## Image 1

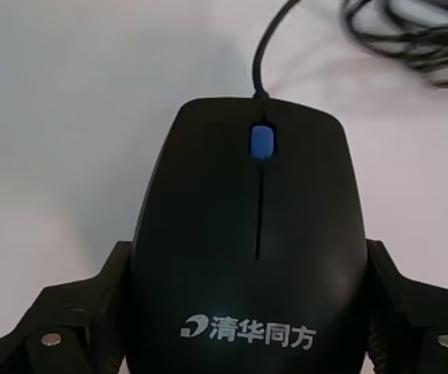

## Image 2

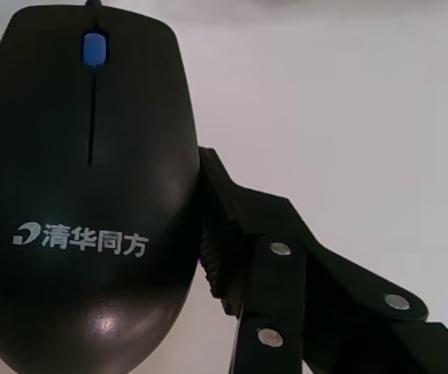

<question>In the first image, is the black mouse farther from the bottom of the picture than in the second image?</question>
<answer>no</answer>
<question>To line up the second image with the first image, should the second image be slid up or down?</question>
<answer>down</answer>
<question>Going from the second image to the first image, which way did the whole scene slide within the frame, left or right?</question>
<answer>right</answer>
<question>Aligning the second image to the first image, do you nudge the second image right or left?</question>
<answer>right</answer>
